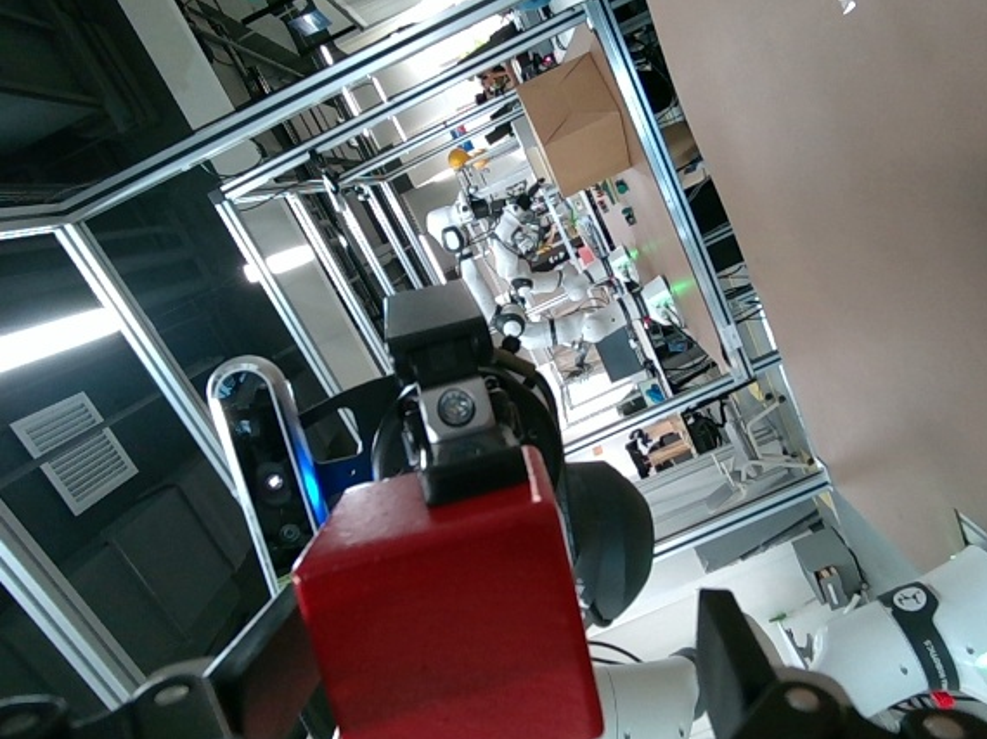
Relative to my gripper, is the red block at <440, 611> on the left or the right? left
